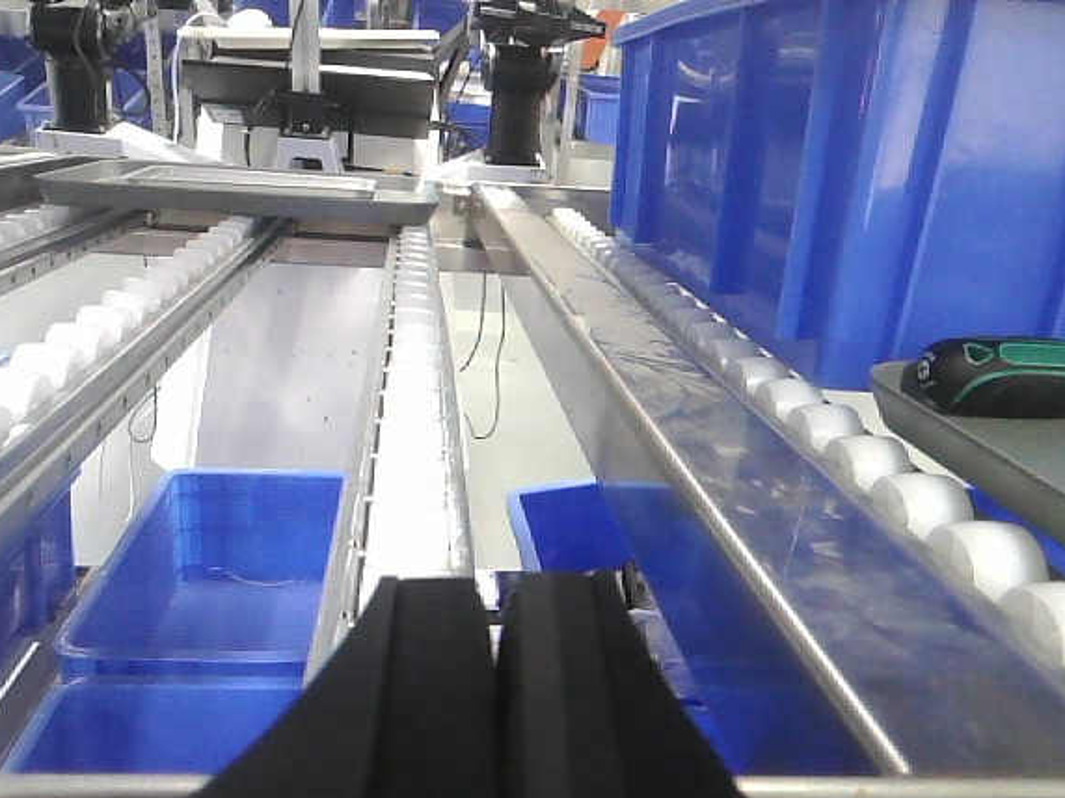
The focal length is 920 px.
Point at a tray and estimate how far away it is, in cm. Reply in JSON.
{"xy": [1000, 438], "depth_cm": 32.8}
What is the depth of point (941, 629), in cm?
18.8
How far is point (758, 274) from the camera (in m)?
0.472
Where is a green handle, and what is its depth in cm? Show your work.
Pixel: (1021, 372)
Opposite edges: (1007, 337), (1007, 417)
Apparent span = 417 - 337 = 80 px
Physical span ≈ 3.1 cm
Depth = focal length · physical span / apparent span = 920 · 3.1 / 80 = 35.6 cm
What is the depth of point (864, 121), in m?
0.355
